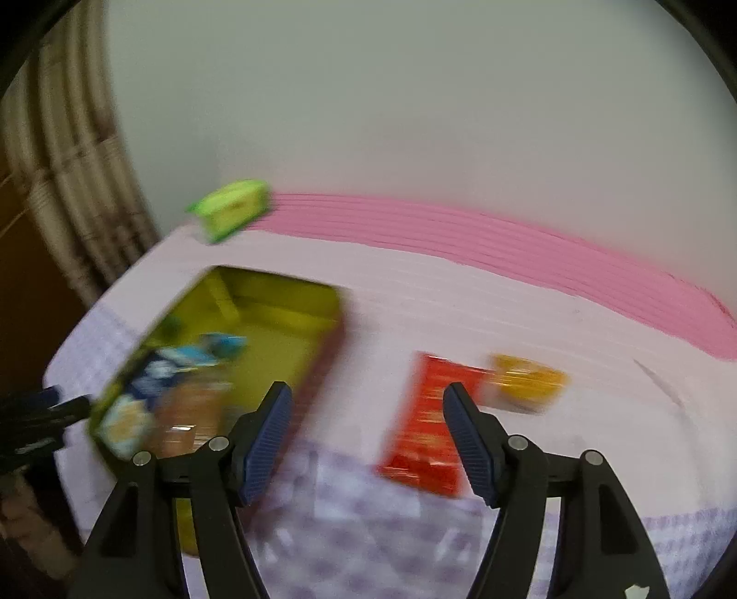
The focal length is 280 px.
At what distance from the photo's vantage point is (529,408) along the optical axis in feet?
0.61

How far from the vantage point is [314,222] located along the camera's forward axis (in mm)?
419

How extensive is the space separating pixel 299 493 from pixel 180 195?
85.5 cm

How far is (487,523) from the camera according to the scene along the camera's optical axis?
13.6 centimetres

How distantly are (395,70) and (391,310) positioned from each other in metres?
0.34

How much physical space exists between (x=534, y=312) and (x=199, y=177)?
77.2cm

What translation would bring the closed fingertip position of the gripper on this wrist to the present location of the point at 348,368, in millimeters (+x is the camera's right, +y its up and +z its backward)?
(-16, -9, -105)

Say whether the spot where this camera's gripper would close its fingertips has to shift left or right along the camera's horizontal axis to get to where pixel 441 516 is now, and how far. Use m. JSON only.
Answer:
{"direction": "right", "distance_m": 0.048}

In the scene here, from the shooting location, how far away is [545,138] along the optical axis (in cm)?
27.7

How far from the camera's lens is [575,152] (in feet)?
0.87

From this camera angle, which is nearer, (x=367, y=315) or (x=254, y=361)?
(x=254, y=361)

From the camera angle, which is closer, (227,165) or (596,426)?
(596,426)

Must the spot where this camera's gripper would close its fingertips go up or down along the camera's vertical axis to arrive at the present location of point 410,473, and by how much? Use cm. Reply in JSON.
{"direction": "down", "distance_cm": 7.0}

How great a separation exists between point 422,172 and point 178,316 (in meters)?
0.39

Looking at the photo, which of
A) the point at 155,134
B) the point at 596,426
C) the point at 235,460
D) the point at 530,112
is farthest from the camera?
the point at 155,134

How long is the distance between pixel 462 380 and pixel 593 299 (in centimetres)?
22.0

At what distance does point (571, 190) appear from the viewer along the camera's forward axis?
0.31 meters

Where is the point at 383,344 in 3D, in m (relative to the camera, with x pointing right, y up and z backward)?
(0.015, -0.027, -0.249)

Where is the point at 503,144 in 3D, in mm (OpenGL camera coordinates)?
(192, 236, -313)

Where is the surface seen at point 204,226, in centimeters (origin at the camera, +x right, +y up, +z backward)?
(-26.7, 14.3, -40.0)

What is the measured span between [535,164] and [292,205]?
15.94 inches

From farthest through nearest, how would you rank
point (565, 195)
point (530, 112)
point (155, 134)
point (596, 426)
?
point (155, 134), point (565, 195), point (530, 112), point (596, 426)

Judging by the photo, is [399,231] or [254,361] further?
[399,231]

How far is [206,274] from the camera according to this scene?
0.896 feet

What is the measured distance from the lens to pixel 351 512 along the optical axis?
0.15m

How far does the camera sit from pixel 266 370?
0.783 ft

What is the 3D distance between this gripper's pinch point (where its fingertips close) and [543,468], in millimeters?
86
